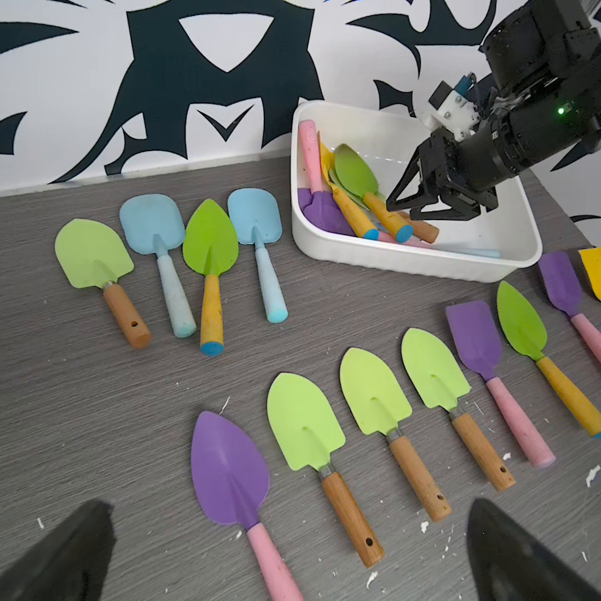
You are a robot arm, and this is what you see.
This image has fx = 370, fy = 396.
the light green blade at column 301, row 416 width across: 70 mm
